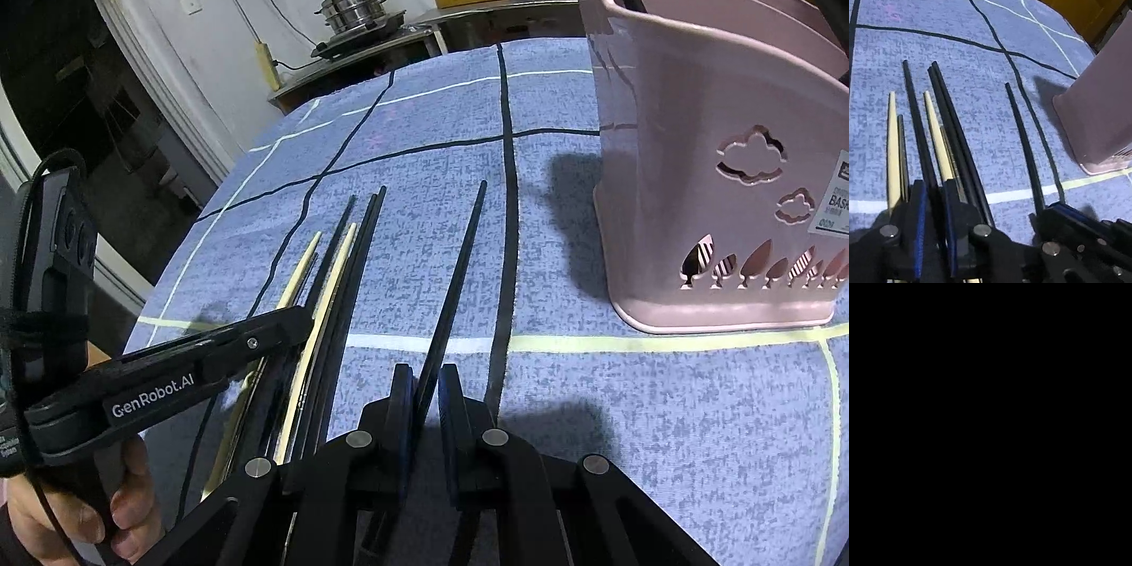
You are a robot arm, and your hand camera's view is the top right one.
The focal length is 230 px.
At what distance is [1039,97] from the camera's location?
23.5cm

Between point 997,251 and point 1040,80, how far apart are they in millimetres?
219

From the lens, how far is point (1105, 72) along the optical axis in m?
0.194

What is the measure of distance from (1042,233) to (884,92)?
0.148 meters

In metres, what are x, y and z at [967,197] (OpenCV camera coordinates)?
(-0.013, 0.034, 0.135)

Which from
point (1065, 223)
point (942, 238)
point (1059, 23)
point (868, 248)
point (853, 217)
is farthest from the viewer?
point (1059, 23)

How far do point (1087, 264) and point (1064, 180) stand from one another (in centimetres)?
9.0

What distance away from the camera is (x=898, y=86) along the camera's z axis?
147mm

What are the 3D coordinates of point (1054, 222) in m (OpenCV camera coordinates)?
(0.046, 0.054, 0.144)

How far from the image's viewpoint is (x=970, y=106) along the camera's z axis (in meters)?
0.173

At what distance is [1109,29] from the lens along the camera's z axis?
2.950 metres

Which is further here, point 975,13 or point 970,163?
point 975,13

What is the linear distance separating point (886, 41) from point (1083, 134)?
206 millimetres

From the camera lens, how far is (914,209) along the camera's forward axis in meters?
0.090

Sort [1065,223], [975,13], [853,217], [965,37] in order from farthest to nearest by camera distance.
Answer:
[975,13] → [965,37] → [1065,223] → [853,217]

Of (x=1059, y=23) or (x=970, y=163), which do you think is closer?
(x=970, y=163)

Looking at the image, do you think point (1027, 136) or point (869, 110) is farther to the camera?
point (1027, 136)

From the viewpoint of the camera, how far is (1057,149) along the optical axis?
0.678ft

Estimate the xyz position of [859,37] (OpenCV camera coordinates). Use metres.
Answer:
(-0.104, -0.087, 0.148)

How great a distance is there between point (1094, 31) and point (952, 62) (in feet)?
6.709

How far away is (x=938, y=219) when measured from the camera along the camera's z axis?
0.119 m

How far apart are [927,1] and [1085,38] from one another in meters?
1.972

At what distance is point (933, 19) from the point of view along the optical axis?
0.699 ft
